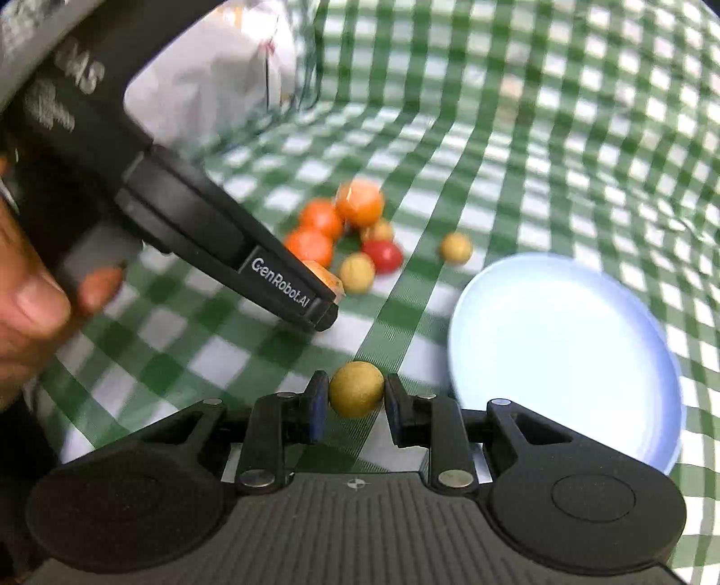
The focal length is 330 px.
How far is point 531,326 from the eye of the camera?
10.00 inches

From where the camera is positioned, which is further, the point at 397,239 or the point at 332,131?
the point at 332,131

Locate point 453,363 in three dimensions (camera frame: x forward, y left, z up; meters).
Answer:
(0.208, -0.062, -0.040)

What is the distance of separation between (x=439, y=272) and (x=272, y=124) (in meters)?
0.381

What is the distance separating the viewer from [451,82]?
1.494ft

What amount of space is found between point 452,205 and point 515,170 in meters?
0.154

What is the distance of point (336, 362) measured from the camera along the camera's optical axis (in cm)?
23.4

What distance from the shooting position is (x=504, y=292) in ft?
0.865

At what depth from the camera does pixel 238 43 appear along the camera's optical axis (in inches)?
14.55

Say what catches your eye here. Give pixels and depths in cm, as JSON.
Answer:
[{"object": "small yellow fruit", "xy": [356, 389], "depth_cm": 13.5}, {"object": "blue plate", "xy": [562, 360], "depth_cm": 23.4}]

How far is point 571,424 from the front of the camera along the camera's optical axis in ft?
0.651

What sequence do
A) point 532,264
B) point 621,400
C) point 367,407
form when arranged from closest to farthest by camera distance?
point 367,407 → point 621,400 → point 532,264

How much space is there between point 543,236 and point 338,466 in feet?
1.033

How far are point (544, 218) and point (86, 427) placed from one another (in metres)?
0.509

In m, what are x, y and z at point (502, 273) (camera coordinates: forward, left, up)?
(0.262, -0.121, 0.024)

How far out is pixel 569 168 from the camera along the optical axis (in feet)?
1.424

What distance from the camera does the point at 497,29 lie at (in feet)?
1.185

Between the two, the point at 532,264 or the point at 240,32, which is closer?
the point at 532,264
